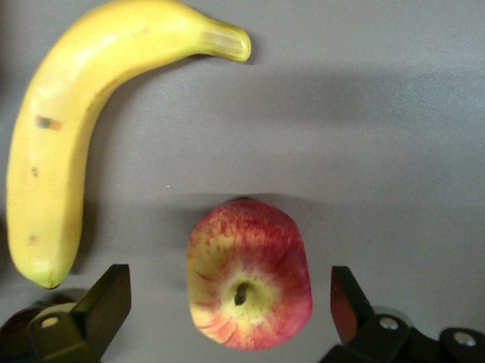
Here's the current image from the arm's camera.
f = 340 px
To stack the apple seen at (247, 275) on top of the banana, which way across the picture must the apple be moved, left or right? Answer in JSON.
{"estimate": "left"}
Taking x as the pixel column, increasing rightward, which object would argmax over x return: the apple or the banana? Answer in JSON.
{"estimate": "the apple"}
